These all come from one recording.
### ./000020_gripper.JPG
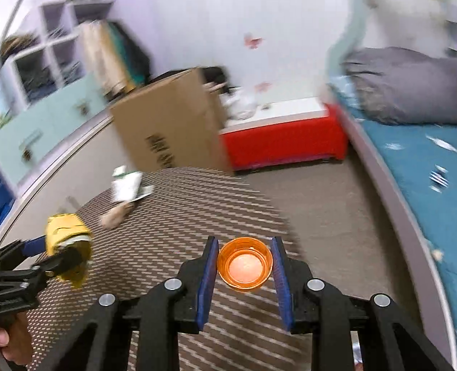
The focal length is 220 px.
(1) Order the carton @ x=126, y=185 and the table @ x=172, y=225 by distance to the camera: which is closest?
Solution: table
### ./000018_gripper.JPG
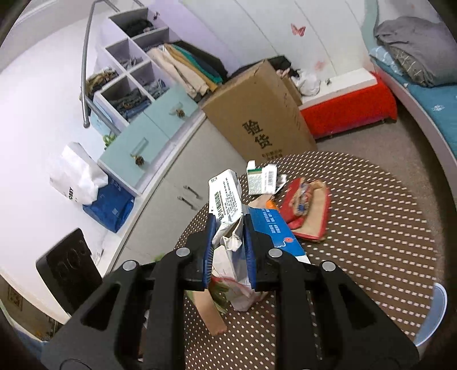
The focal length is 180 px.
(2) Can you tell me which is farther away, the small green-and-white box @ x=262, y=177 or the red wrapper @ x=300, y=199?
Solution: small green-and-white box
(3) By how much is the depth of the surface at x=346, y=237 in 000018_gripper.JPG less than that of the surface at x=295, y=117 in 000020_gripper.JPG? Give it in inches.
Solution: 43.8
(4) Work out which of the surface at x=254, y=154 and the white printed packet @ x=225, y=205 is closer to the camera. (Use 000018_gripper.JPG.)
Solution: white printed packet @ x=225, y=205
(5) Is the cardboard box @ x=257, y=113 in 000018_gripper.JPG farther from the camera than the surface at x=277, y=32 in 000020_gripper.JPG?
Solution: no
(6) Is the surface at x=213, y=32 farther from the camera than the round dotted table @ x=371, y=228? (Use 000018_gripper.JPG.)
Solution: yes
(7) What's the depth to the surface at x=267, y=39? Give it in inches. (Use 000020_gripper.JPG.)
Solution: 50.4
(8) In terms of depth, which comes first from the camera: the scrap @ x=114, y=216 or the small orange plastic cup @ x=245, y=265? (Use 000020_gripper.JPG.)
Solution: small orange plastic cup
